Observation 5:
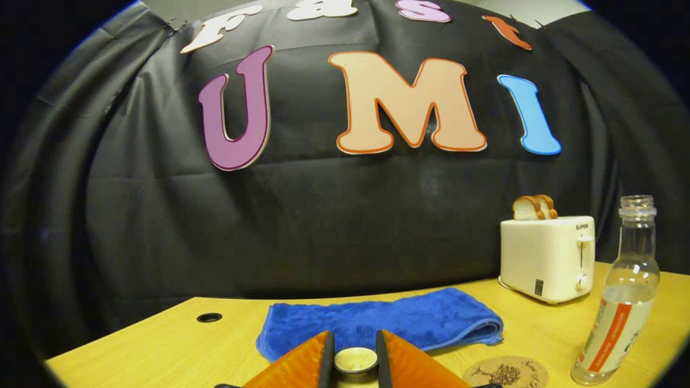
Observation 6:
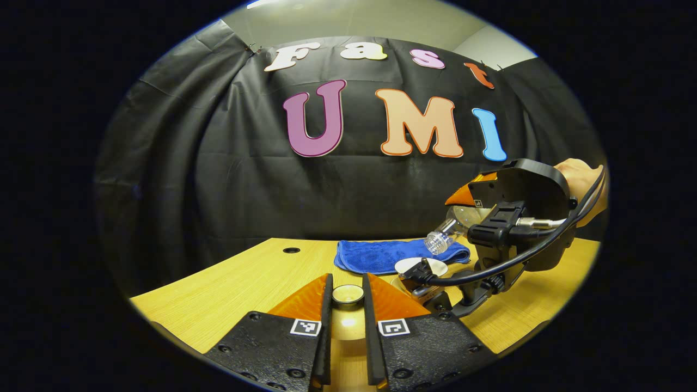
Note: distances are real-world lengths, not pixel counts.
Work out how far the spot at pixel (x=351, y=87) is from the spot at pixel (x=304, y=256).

70.5 cm

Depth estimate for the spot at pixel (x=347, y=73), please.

56.1 cm

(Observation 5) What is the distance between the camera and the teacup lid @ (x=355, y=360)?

10.4 cm

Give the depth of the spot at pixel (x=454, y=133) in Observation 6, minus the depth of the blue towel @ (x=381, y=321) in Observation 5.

26.2 cm

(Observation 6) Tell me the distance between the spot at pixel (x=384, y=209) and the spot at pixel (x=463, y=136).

47.4 cm

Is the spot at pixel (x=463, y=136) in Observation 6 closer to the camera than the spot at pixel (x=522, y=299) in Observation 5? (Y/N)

N

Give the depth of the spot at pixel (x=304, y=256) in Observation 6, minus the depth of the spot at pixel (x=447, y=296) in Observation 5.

11.4 cm

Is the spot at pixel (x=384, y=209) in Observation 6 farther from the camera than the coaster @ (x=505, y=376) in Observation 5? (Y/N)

Y

